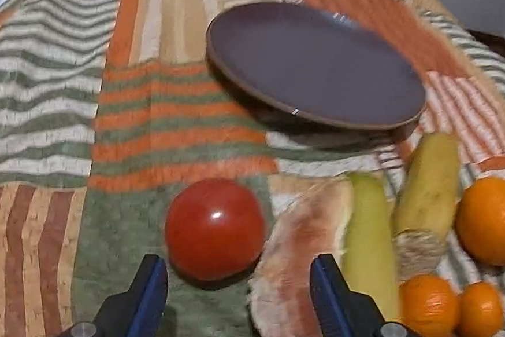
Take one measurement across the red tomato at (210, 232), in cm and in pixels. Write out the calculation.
True span ≈ 4.8 cm
Edge pixels: (165, 240), (266, 223)
Span in pixels = √((266 - 165)² + (240 - 223)²) = 102 px
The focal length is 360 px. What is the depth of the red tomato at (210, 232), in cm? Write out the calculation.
Depth = focal length · true span / span in pixels = 360 · 4.8 / 102 = 16.9 cm
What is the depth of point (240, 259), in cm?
16.1
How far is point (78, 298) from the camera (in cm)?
14.3
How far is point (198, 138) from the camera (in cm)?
22.6
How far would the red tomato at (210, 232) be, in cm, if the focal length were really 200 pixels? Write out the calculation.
Depth = focal length · true span / span in pixels = 200 · 4.8 / 102 = 9.4 cm
